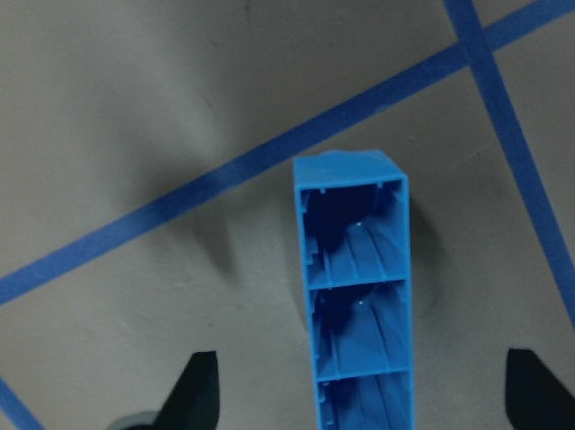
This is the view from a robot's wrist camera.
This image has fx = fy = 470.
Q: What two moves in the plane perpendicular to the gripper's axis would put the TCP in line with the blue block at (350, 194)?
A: Left 0.4cm; up 5.3cm.
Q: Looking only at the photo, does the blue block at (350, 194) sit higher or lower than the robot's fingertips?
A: Higher.
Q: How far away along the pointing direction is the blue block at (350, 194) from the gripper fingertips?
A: 2.3cm.
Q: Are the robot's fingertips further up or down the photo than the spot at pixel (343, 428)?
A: Up.
